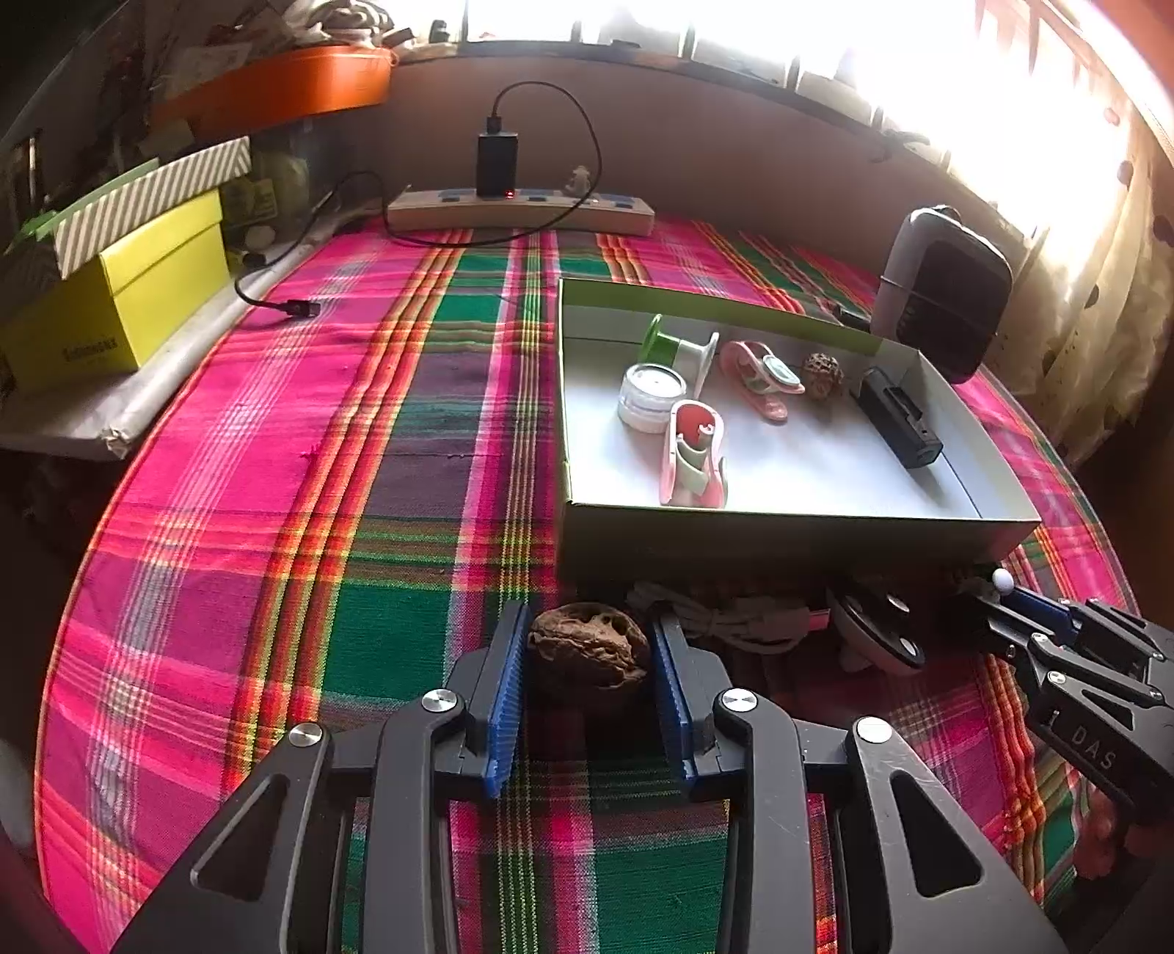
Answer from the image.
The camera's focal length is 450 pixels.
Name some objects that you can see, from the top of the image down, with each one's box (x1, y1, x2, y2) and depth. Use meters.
1. white power strip: [387, 189, 655, 236]; 0.338 m
2. green and white box: [557, 279, 1039, 580]; 0.178 m
3. green and white spool: [638, 314, 719, 398]; 0.186 m
4. pink plastic clip: [719, 341, 805, 423]; 0.204 m
5. brown woven ball: [798, 352, 844, 401]; 0.207 m
6. white round container: [617, 363, 688, 434]; 0.174 m
7. pink plastic clip: [660, 399, 727, 509]; 0.154 m
8. brown woven ball: [527, 602, 650, 715]; 0.100 m

